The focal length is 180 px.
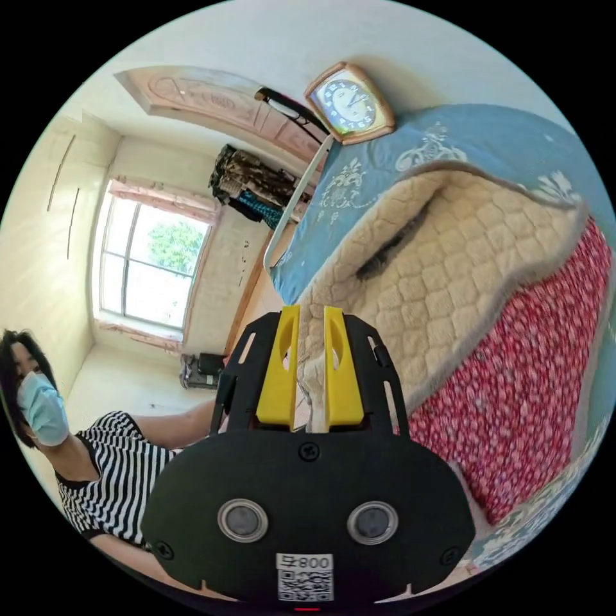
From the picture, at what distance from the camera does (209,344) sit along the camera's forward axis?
3.020 meters

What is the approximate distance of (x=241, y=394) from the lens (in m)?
0.066

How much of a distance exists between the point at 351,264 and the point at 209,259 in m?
2.560

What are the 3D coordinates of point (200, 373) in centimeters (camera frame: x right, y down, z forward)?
(-199.9, 107.5, 282.4)

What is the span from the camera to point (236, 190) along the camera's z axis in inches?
56.68

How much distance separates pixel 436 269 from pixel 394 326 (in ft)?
0.382

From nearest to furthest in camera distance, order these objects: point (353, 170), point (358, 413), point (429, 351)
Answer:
point (358, 413)
point (429, 351)
point (353, 170)

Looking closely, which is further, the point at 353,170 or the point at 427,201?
the point at 353,170

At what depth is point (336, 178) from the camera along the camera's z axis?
591 mm

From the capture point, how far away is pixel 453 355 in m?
0.195

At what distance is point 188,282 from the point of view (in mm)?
2465

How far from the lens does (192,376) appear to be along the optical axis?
2.737 m

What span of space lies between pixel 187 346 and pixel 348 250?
3.526 meters

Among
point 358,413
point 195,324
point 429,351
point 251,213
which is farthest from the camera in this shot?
point 195,324

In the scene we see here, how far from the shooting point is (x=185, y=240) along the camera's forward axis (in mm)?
2108

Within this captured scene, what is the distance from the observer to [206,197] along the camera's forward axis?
1795 mm

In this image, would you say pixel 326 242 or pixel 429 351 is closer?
pixel 429 351

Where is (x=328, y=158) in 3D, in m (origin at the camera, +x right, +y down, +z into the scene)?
(0.078, -0.694, 0.633)

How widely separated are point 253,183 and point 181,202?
116.1 centimetres

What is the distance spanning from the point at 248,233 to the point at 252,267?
0.511 metres

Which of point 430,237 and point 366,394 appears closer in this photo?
point 366,394

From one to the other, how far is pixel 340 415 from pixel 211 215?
8.533ft

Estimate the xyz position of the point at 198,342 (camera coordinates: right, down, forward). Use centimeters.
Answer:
(-204.7, 53.2, 291.0)
